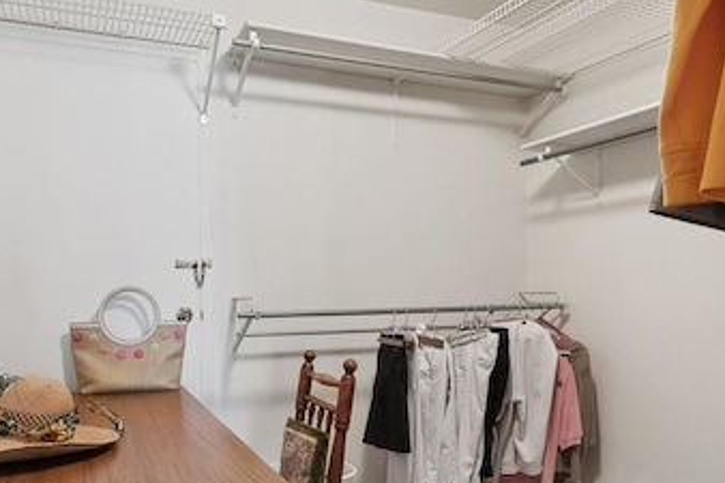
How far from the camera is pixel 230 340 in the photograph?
8.05 ft

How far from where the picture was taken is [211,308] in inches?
95.2

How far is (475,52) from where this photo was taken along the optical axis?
2841mm

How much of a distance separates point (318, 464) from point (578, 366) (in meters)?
1.59

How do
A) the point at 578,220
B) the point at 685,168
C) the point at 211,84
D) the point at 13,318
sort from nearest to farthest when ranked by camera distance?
the point at 685,168, the point at 13,318, the point at 211,84, the point at 578,220

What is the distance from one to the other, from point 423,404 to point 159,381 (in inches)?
42.2

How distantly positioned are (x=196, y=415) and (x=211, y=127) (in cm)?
125

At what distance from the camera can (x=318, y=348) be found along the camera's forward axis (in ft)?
8.71

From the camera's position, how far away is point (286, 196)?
2618 millimetres

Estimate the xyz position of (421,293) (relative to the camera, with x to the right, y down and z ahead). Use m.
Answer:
(0.28, 0.26, 2.91)

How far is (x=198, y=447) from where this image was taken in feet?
4.56

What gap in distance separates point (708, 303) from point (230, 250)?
6.27 ft

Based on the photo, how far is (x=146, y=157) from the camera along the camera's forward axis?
7.64ft

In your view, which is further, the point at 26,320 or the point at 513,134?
the point at 513,134

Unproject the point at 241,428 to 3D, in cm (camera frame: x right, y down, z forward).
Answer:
(-53, 80, 245)

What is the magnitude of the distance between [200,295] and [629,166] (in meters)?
1.94

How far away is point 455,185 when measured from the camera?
304cm

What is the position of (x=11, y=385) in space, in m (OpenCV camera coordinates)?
(-0.83, 0.34, 1.31)

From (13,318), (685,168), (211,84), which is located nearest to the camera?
(685,168)

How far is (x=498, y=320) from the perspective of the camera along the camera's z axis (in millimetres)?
3016

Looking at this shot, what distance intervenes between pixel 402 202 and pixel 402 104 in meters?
0.48

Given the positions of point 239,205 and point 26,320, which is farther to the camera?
point 239,205
